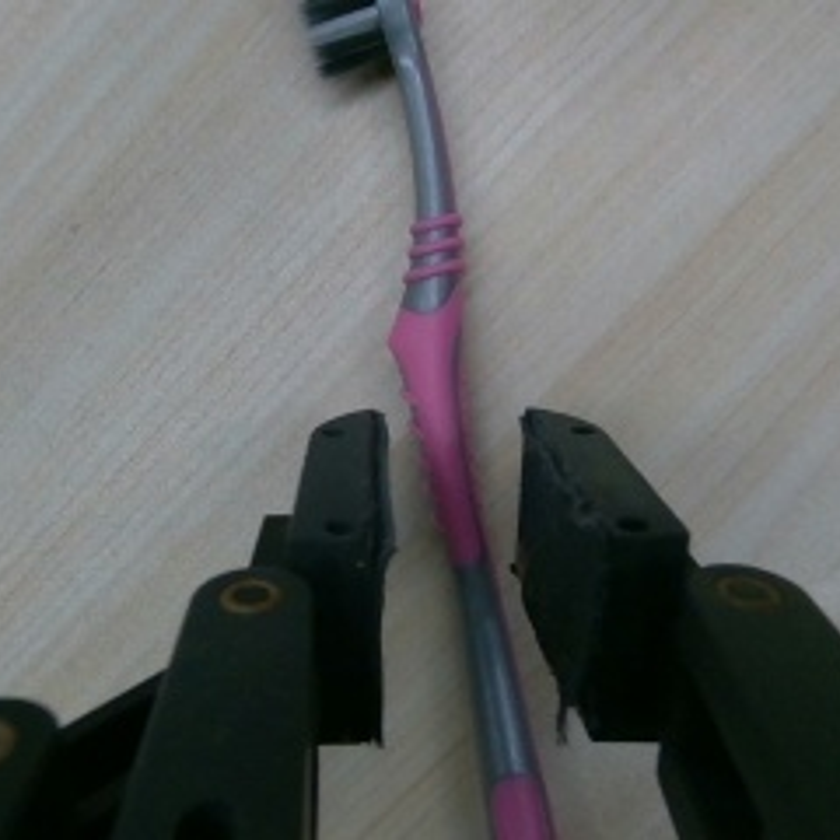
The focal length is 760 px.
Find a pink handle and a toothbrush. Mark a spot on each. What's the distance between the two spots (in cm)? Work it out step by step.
Pink handle: pixel (425, 330), depth ≈ 11.6 cm
Toothbrush: pixel (362, 43), depth ≈ 11.9 cm
Gap in the image plane ≈ 4.6 cm
Depth gap = 11.9 - 11.6 = 0.3 cm
Distance = √(gap in the image plane² + depth gap²) = √(4.6² + 0.3²) = 4.6 cm
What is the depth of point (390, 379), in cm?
12.3
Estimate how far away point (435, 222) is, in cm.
11.6
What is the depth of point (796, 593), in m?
0.068
